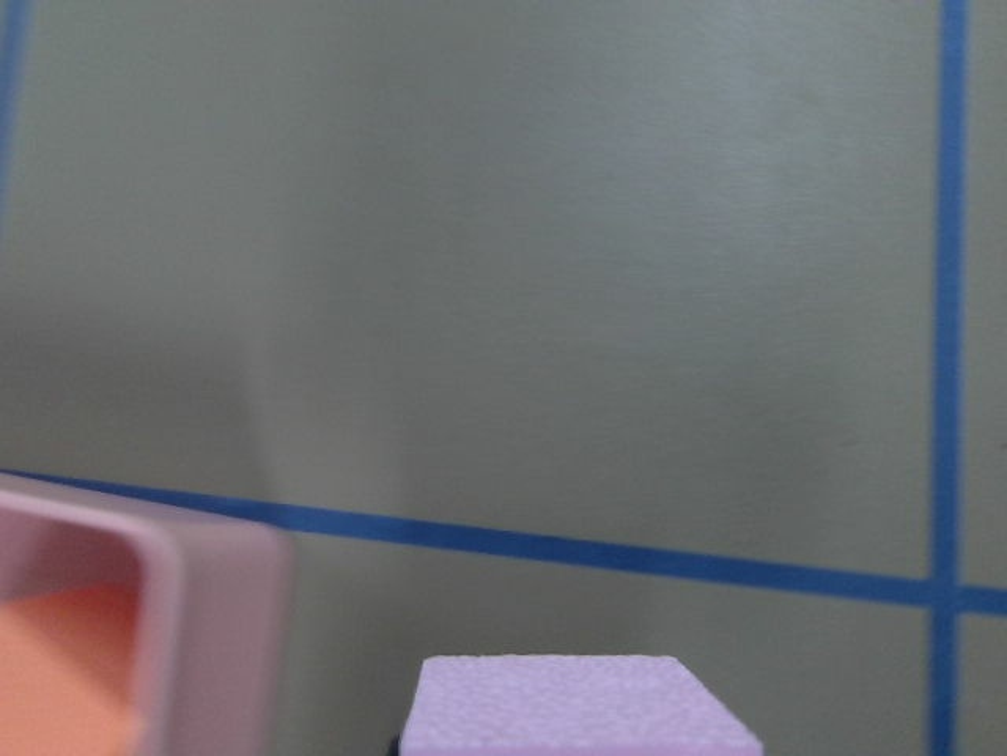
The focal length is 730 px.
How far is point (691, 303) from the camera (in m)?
0.29
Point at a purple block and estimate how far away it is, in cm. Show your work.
Position in the image: (480, 704)
Edges: (413, 705), (722, 705)
Size in the image = 722 − 413 = 309 px
Actual size ≈ 4.8 cm
Depth = focal length × actual size / size in the image = 730 × 4.8 / 309 = 11.3 cm
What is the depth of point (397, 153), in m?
0.32
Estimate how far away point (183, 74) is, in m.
0.33
